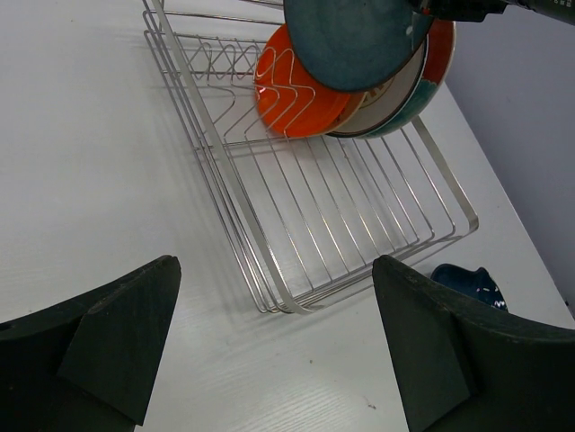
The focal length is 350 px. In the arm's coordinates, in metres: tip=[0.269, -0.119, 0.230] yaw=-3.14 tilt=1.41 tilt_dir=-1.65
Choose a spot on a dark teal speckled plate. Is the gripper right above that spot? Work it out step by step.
Dark teal speckled plate: at (352, 44)
Spot straight below the gripper: (176, 342)
Offset right in the picture ≈ 0.107 m
Offset up in the picture ≈ 0.286 m
Picture right, in the arm's axes = (cos(yaw), sin(yaw)) = (cos(-3.14), sin(-3.14)) = (-1.000, -0.002)
Picture up, in the arm's axes = (-sin(yaw), cos(yaw)) = (0.002, -1.000)
Move = offset right × picture right + offset up × picture up = 0.107 × (-1.000, -0.002) + 0.286 × (0.002, -1.000) = (-0.106, -0.286) m
New position = tip + move = (0.269, -0.119) + (-0.106, -0.286) = (0.163, -0.405) m
Distance to move = √((-0.106)² + (-0.286)²) = 0.305 m
Lined up (within 0.02 m)? 0.305 ≥ 0.02, so no
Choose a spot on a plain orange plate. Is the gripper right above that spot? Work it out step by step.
Plain orange plate: at (298, 107)
Spot straight below the gripper: (176, 342)
Offset right in the picture ≈ 0.097 m
Offset up in the picture ≈ 0.284 m
Picture right, in the arm's axes = (cos(yaw), sin(yaw)) = (cos(-3.14), sin(-3.14)) = (-1.000, -0.002)
Picture up, in the arm's axes = (-sin(yaw), cos(yaw)) = (0.002, -1.000)
Move = offset right × picture right + offset up × picture up = 0.097 × (-1.000, -0.002) + 0.284 × (0.002, -1.000) = (-0.096, -0.284) m
New position = tip + move = (0.269, -0.119) + (-0.096, -0.284) = (0.173, -0.403) m
Distance to move = √((-0.096)² + (-0.284)²) = 0.300 m
Lined up (within 0.02 m)? 0.300 ≥ 0.02, so no
